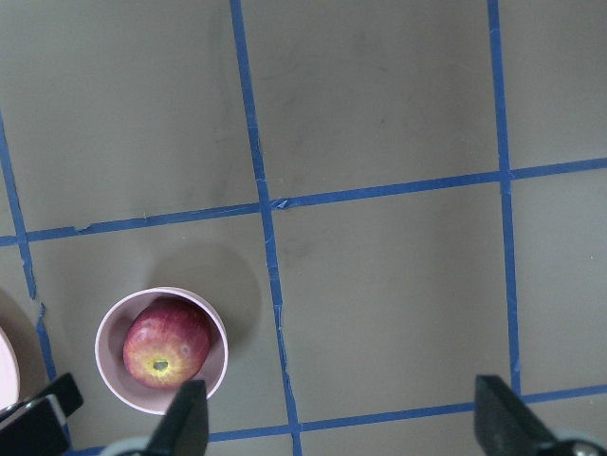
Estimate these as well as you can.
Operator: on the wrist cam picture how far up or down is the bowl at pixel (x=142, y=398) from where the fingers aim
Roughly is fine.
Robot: 13 cm down
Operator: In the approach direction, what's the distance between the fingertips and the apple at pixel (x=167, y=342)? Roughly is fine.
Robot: about 21 cm
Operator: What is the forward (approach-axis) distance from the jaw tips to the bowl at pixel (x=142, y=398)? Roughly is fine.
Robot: about 24 cm
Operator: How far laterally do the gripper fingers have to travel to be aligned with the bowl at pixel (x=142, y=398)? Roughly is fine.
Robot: 17 cm left
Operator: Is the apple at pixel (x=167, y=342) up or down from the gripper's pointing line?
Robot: down
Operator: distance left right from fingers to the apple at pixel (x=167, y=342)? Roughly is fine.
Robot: 13 cm left
